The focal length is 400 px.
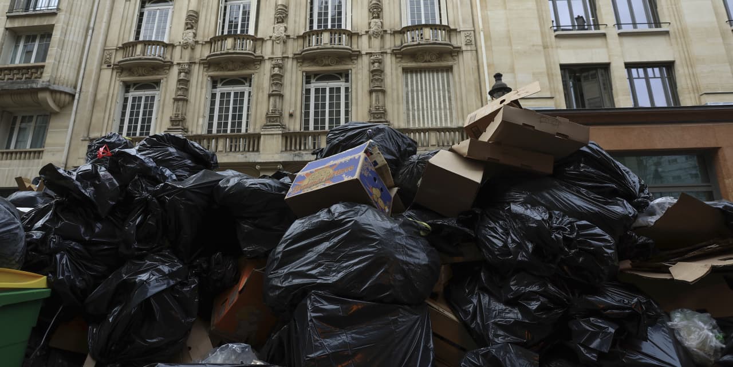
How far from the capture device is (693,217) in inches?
104

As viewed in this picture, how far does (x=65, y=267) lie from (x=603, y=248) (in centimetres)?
314

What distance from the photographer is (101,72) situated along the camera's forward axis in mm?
10922

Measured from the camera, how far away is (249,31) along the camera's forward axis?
11.0 metres

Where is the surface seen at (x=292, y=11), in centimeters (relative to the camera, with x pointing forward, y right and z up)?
(1103, -201, 467)

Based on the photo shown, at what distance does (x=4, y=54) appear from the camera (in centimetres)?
1127

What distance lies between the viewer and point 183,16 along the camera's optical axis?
1124 cm

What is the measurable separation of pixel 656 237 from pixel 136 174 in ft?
12.1

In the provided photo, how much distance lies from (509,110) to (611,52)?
856 cm

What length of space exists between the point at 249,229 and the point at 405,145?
1633 mm

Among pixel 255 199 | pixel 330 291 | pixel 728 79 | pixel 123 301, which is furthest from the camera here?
pixel 728 79

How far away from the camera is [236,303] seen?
98.1 inches

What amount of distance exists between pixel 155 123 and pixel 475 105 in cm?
804

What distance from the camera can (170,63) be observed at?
35.1ft

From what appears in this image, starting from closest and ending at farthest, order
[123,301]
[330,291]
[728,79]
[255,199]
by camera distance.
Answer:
1. [330,291]
2. [123,301]
3. [255,199]
4. [728,79]

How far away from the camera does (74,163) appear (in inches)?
397

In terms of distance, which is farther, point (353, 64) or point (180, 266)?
point (353, 64)

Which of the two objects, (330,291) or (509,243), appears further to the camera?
(509,243)

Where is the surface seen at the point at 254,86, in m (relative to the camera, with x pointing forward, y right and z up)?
(10.45, -2.89, 2.51)

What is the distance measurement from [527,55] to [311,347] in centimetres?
943

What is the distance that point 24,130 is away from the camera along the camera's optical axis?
35.9ft

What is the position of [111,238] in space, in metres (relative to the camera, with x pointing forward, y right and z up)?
(2.69, -1.69, -0.37)

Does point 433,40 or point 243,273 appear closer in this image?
point 243,273
